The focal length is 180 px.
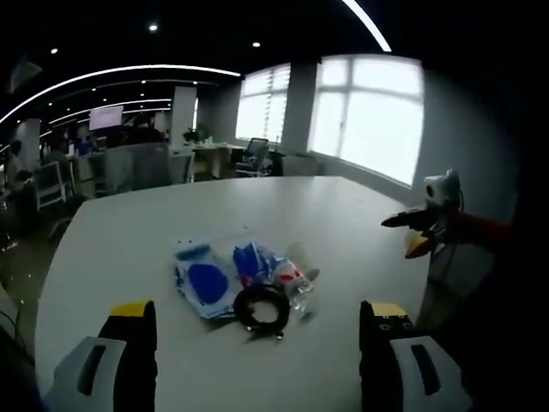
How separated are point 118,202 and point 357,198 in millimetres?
1275

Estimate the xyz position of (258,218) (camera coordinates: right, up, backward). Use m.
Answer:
(-0.034, -0.006, -0.645)

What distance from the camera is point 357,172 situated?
2.064 meters

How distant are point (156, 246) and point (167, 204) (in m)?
0.292

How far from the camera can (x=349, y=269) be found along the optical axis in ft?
1.458

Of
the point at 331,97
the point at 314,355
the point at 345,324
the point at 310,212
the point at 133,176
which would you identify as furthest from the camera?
the point at 331,97

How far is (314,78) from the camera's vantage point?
213.0 cm

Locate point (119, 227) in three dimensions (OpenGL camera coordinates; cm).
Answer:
(-53.3, -4.0, -49.3)

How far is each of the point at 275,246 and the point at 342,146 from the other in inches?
86.22

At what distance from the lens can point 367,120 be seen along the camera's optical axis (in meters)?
1.770

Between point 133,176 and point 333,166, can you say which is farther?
point 333,166

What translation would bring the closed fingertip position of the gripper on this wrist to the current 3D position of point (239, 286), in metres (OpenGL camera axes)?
(-0.059, -0.101, -0.250)

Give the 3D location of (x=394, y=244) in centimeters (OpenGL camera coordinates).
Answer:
(48.2, -10.5, -57.0)

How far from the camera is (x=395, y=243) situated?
0.577m

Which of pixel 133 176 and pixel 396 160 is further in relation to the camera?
pixel 396 160

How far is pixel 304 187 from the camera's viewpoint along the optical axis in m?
1.014

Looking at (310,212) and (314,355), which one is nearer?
(314,355)

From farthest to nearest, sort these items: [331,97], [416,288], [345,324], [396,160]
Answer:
[331,97], [396,160], [416,288], [345,324]

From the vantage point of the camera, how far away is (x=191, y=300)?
0.320 m

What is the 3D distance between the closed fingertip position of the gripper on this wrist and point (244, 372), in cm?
21.3

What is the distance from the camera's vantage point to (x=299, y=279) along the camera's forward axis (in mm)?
375

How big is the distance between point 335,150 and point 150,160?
7.299 ft

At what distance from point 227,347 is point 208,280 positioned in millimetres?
164

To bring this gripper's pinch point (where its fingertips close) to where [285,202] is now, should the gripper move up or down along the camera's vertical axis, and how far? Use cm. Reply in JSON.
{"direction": "up", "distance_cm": 11.4}

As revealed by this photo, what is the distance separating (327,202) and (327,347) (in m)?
0.697

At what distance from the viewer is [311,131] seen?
2486 mm

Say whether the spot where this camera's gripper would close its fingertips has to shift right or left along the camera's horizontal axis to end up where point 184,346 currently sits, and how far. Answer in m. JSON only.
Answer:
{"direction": "left", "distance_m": 0.140}
